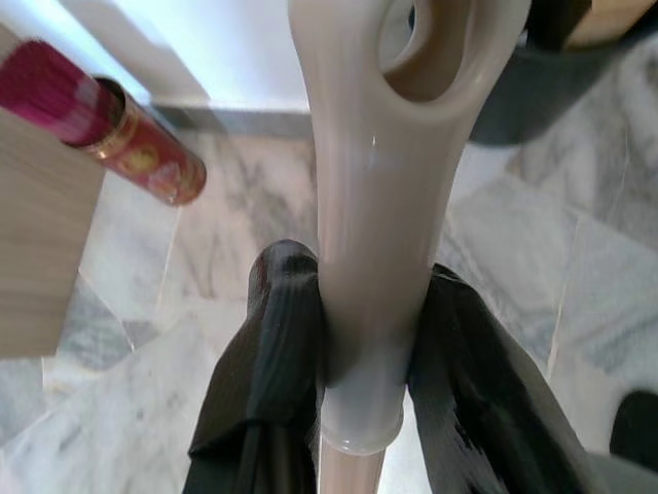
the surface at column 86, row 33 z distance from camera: 24 inches
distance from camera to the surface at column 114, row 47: 25 inches
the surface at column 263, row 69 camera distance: 24 inches
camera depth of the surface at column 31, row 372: 32 inches
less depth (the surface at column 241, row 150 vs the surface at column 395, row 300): the surface at column 395, row 300
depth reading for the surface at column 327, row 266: 3 inches
